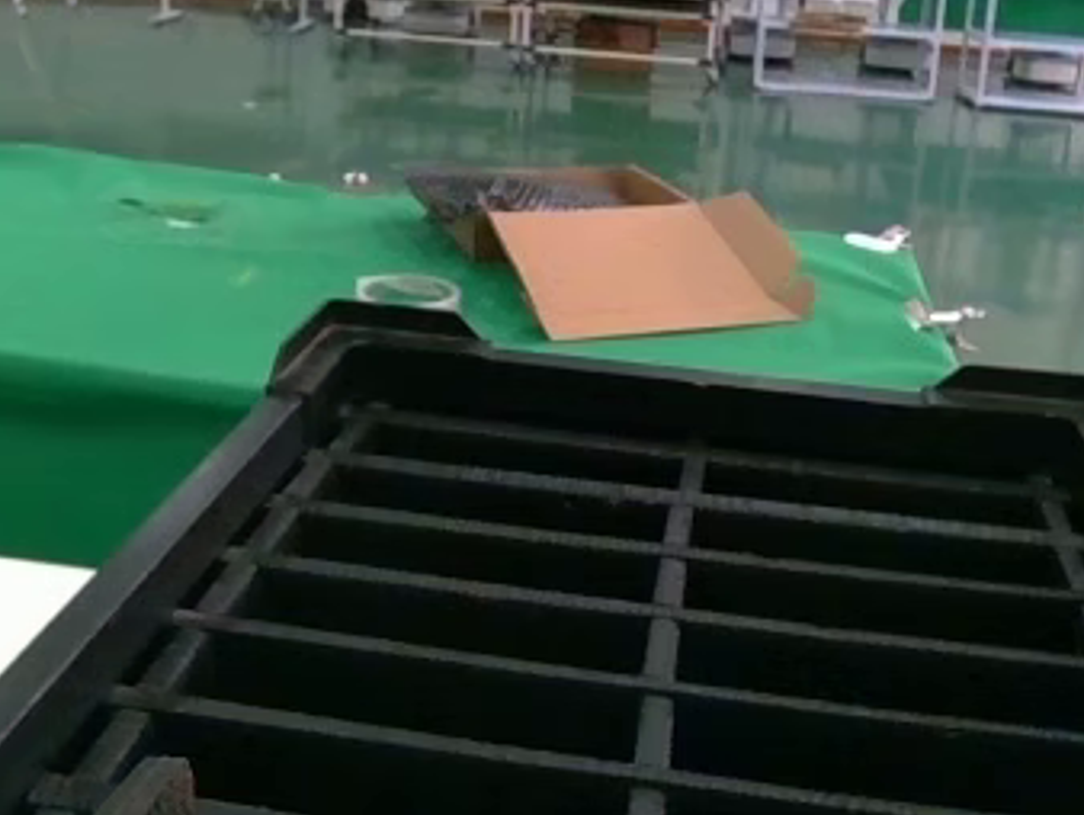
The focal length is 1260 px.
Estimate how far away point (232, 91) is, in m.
5.497
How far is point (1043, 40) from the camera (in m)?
5.806
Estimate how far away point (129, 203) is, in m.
1.363
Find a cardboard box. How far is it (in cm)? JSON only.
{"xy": [681, 264], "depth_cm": 118.1}
